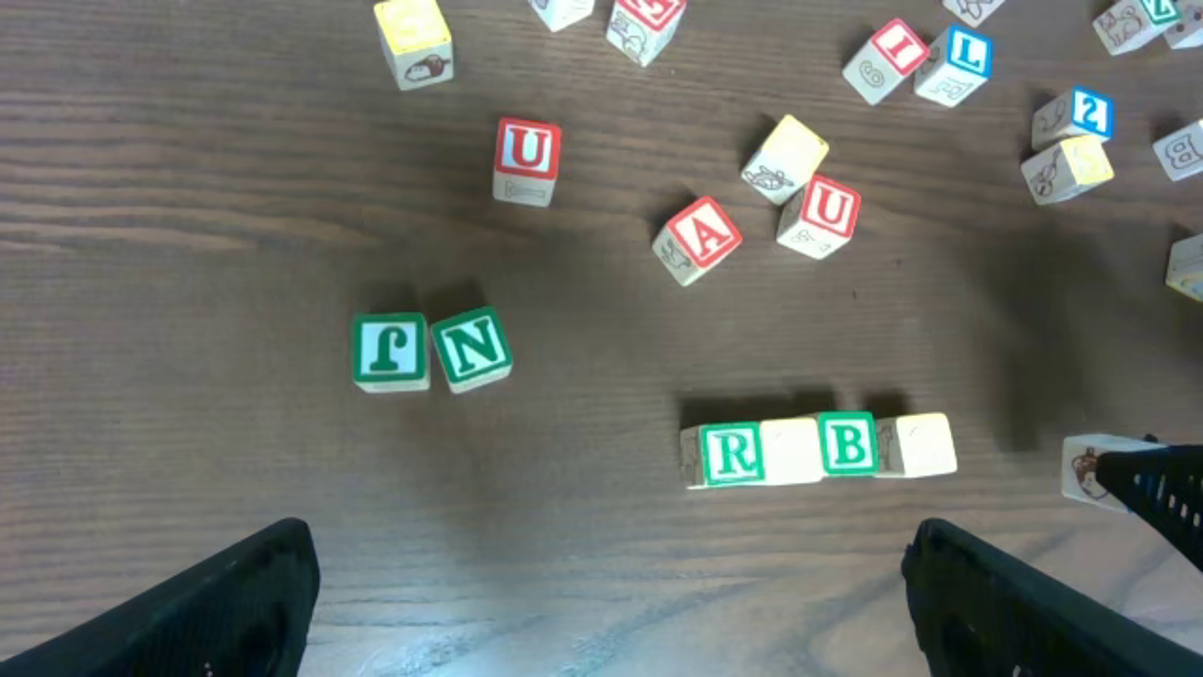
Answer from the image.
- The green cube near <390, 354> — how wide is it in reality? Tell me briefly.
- Probably around 3.0 centimetres.
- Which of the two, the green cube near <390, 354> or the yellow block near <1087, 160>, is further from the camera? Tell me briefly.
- The yellow block is farther.
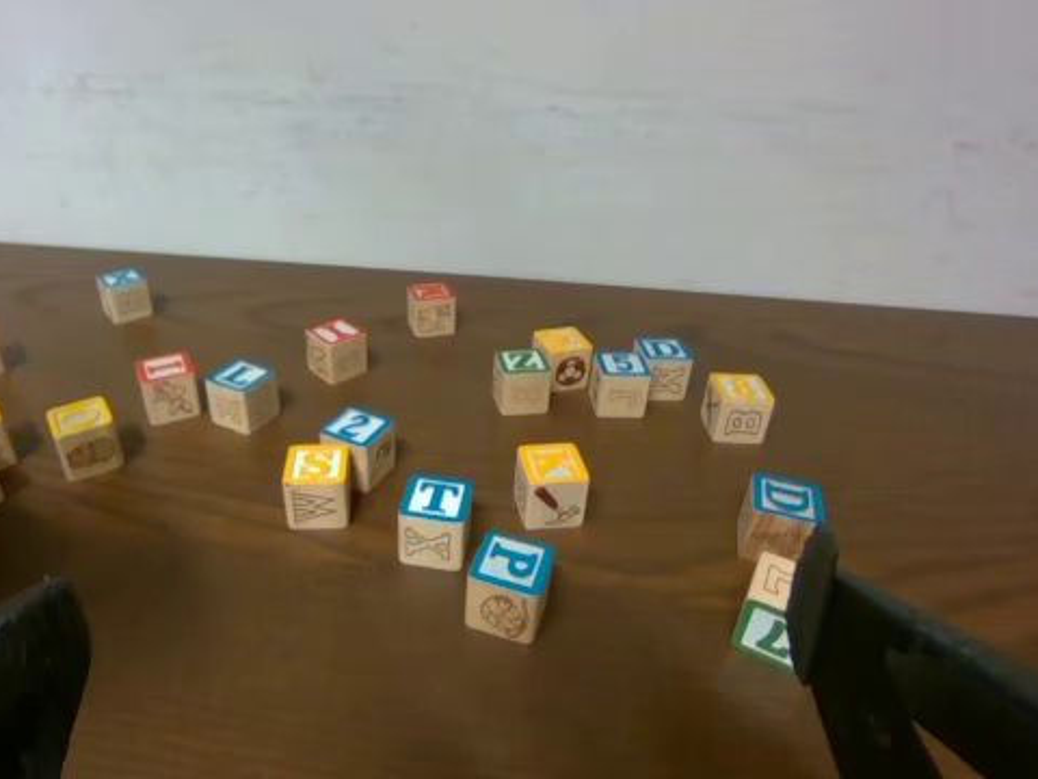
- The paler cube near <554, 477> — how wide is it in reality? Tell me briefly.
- Probably around 3.6 centimetres.
